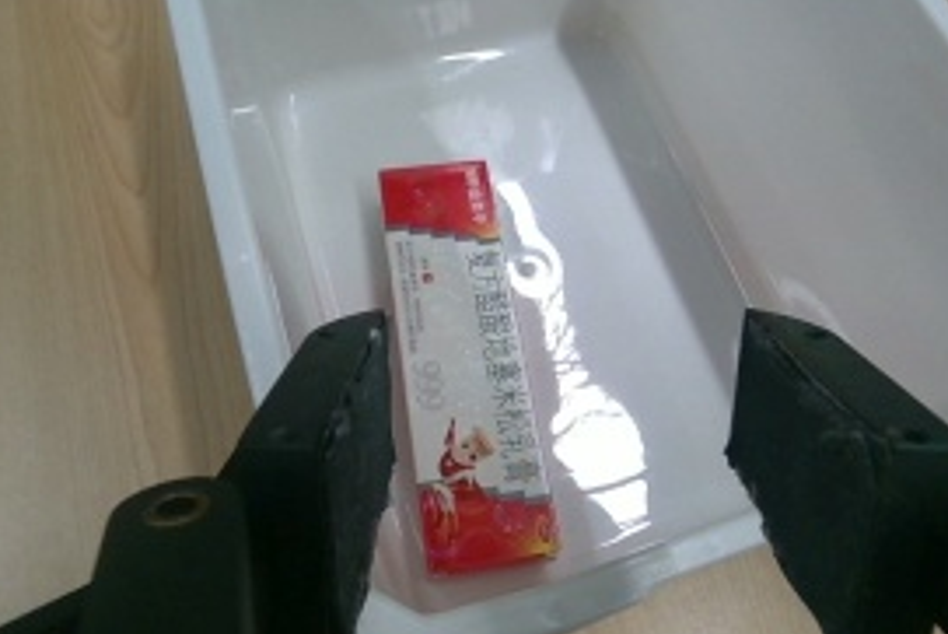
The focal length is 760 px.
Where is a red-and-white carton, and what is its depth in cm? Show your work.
Location: (470, 380)
Edge pixels: (428, 166), (495, 570)
Size in the image = sqrt((495 - 428)^2 + (570 - 166)^2) = 410 px
True size: about 14.0 cm
Distance = focal length * true size / size in the image = 760 * 14.0 / 410 = 26.0 cm
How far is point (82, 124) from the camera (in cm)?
30.4
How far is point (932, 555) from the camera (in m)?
0.071
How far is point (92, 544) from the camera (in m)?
0.242
